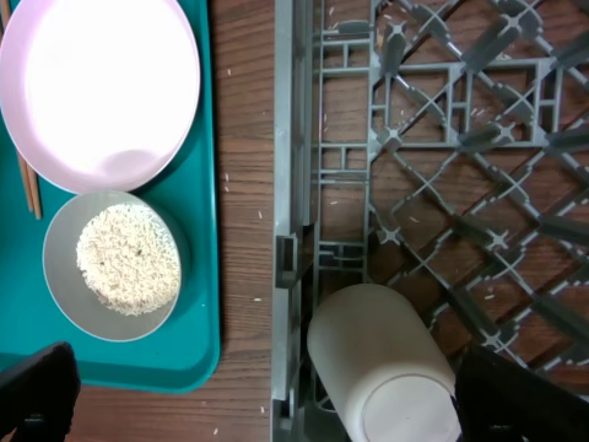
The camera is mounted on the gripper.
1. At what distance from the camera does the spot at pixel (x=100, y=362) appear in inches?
Approx. 14.1 in.
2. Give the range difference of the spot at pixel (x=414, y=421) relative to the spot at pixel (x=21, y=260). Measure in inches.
Approx. -7.0 in.
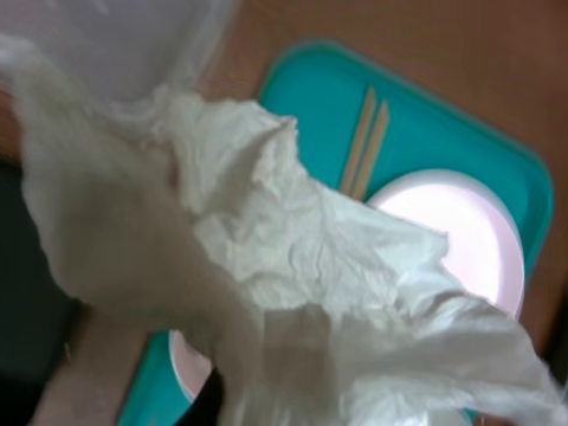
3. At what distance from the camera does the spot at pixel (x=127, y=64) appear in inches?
Approx. 11.4 in.
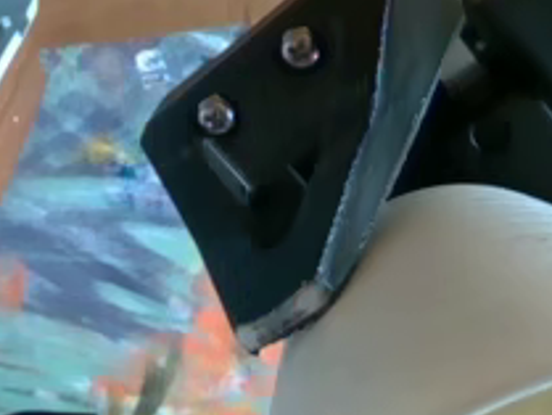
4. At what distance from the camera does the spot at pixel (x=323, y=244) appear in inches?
Approx. 4.6 in.
